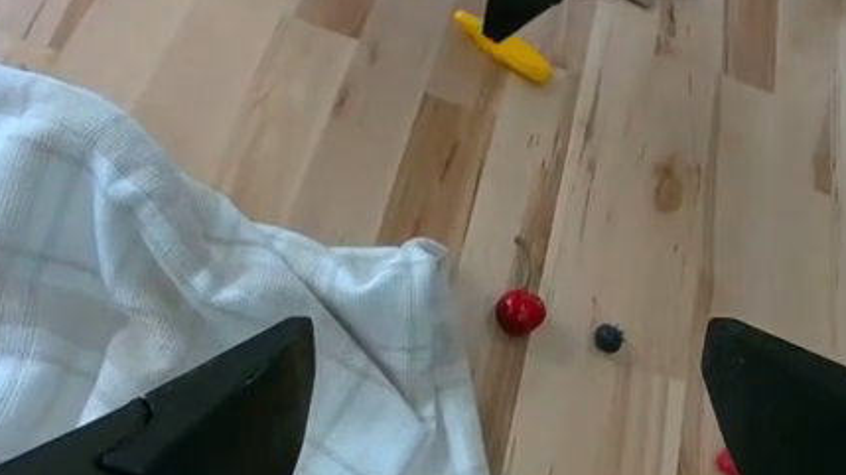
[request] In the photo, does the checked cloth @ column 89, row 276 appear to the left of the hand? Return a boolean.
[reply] true
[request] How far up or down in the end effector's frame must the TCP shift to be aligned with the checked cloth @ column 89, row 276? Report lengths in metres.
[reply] Shift 0.04m down.
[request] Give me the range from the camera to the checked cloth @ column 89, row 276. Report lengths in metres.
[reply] It's about 0.24m away.
